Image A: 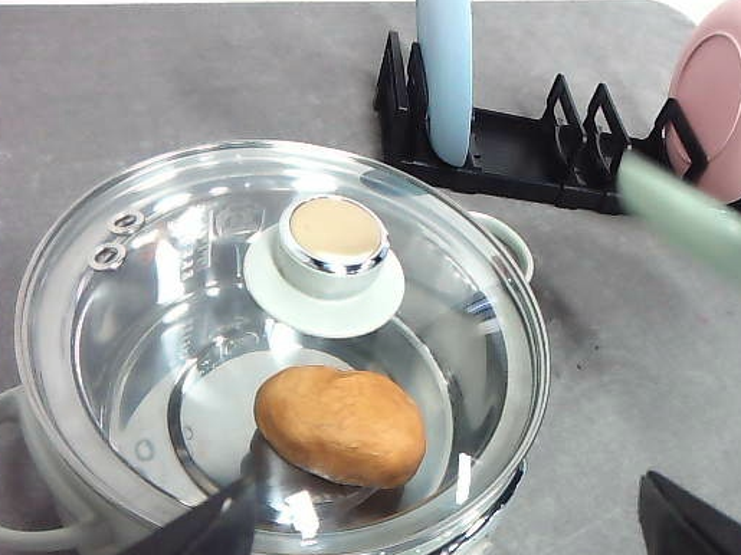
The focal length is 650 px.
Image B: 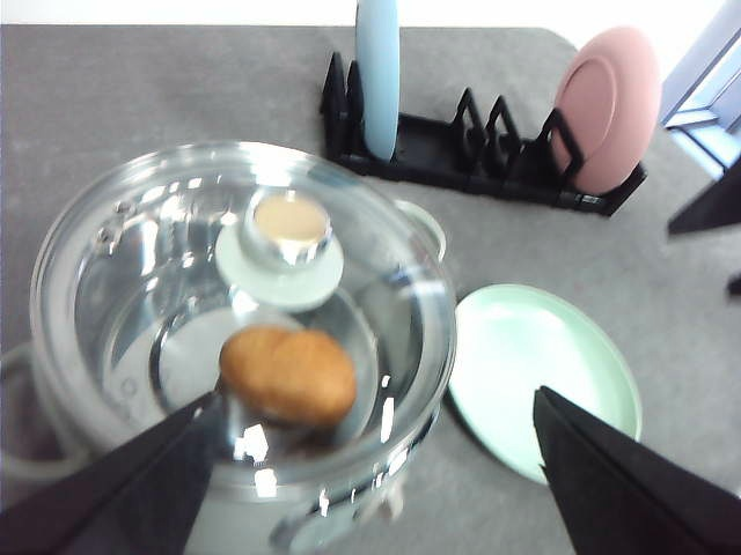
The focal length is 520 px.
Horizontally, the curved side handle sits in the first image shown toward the right.
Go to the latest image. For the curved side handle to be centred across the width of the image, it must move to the right.
